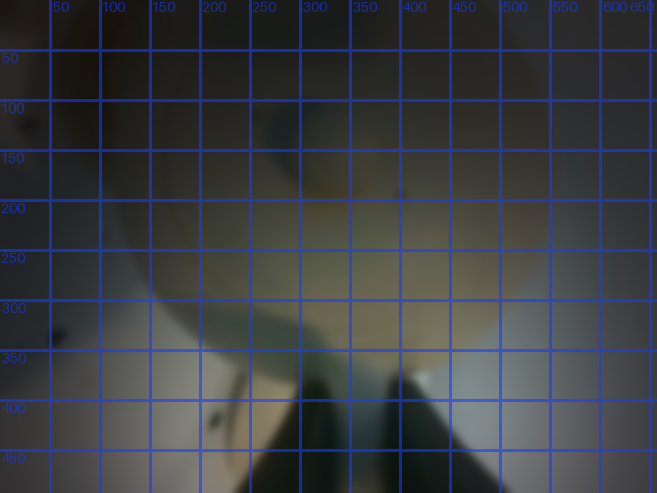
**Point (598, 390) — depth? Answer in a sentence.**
Along the camera's viewing axis, point (598, 390) is 20.1 inches out.

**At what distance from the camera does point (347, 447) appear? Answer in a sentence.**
From the lens, point (347, 447) is about 4.2 inches away.

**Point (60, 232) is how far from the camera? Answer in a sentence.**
Looking through the camera, point (60, 232) is about 8.3 inches away.

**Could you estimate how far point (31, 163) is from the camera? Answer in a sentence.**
Along the camera's viewing axis, point (31, 163) is 7.7 inches out.

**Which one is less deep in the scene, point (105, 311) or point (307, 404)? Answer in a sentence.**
Looking at point (105, 311) and point (307, 404), what sits nearer the lens is point (307, 404).

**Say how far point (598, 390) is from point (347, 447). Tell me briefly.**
Straight-line distance, point (598, 390) to point (347, 447): 18.2 inches.

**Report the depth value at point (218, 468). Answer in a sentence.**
The range from the camera to point (218, 468) is 12.4 inches.

